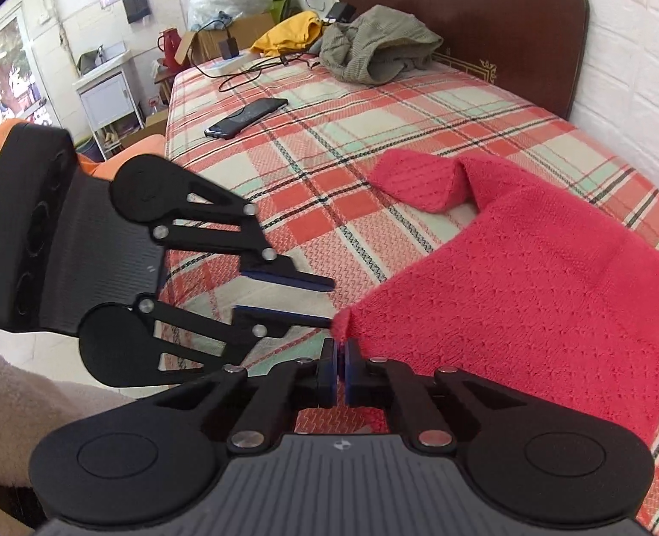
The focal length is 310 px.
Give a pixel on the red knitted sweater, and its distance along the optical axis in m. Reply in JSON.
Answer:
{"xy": [526, 291], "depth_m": 0.193}

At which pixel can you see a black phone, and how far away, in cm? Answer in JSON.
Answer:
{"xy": [248, 116], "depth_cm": 46.9}

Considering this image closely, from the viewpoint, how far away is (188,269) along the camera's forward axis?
268mm

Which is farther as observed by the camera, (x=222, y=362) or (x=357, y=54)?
(x=357, y=54)

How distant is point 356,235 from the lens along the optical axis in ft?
0.870

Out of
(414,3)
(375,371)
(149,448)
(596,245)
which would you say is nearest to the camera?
(149,448)

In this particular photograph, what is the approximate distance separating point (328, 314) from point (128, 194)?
0.490 feet

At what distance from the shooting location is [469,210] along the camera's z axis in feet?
0.875

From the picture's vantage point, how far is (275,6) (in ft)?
3.493

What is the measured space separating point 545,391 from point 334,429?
0.129 metres

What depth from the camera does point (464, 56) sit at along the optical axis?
519 millimetres

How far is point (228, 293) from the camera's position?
244 millimetres

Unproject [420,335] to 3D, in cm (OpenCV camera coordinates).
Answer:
(5.6, 4.1, 18.8)

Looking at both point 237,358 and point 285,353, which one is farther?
point 285,353

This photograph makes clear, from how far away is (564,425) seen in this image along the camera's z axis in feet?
0.162

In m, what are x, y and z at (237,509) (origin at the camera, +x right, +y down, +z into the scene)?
(-0.015, 0.037, 0.038)

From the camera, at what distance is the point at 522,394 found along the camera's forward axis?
68mm

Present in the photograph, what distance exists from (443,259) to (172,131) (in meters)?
0.551

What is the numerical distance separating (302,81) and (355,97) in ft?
0.561

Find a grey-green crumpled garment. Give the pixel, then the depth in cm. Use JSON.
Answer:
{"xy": [377, 48], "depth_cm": 45.5}
